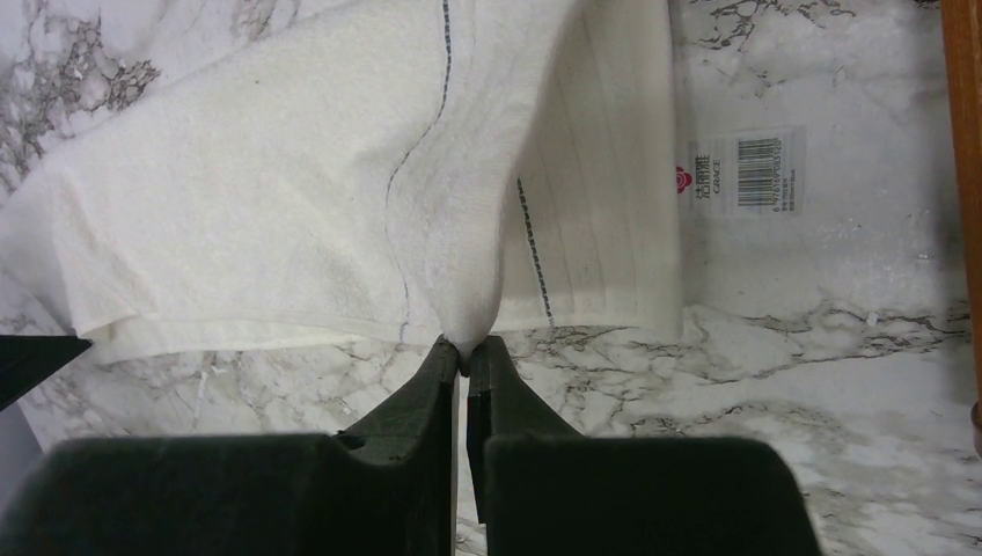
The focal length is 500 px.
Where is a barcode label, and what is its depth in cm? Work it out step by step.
Position in the image: (741, 174)
Opposite edges: (740, 132), (740, 217)
Apparent size = 217 - 132 = 85 px
True size ≈ 2.9 cm
Depth = focal length · true size / apparent size = 500 · 2.9 / 85 = 17.1 cm
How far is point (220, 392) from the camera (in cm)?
38.7
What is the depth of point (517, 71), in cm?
18.3
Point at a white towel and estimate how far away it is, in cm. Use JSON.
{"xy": [397, 176], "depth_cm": 23.2}
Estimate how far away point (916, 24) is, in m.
0.139
